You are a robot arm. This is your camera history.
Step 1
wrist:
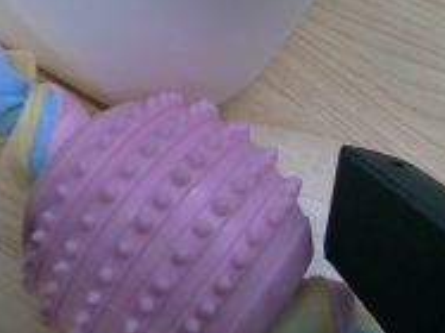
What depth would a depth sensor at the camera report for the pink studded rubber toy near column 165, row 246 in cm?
7.3
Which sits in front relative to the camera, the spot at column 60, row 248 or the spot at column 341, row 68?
spot at column 60, row 248
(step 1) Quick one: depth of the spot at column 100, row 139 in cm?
7.9
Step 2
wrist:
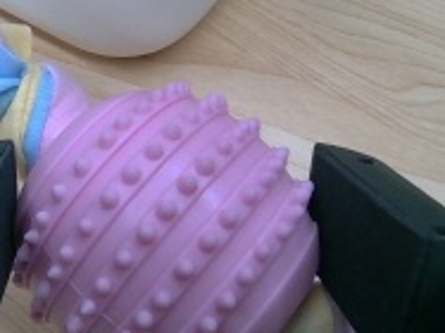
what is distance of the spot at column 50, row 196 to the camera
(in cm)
8.6
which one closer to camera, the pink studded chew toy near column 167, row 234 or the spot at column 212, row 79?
pink studded chew toy near column 167, row 234
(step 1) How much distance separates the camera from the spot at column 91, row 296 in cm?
7.3
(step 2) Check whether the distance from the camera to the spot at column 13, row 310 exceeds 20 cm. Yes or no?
No.
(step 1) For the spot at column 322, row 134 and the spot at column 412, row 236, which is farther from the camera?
spot at column 322, row 134
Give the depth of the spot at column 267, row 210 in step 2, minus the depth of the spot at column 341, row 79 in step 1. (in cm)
-8.4
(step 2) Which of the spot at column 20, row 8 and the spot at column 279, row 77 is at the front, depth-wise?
spot at column 20, row 8
